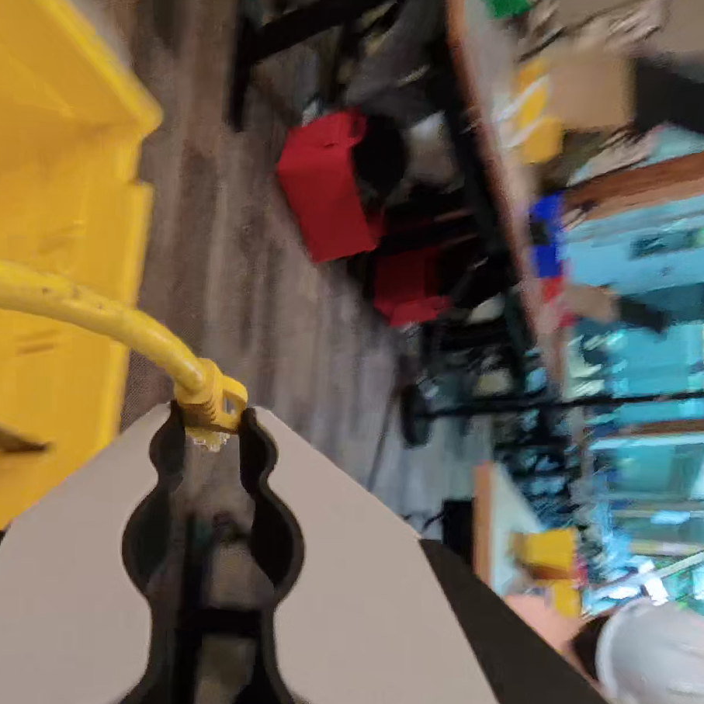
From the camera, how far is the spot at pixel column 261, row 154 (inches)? 92.0
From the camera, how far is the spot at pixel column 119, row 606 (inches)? 2.8
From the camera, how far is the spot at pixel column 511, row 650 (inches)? 3.1
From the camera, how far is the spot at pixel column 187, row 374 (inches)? 4.5
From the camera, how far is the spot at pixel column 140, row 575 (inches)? 3.6
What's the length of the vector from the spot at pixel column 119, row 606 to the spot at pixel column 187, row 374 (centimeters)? 5.0
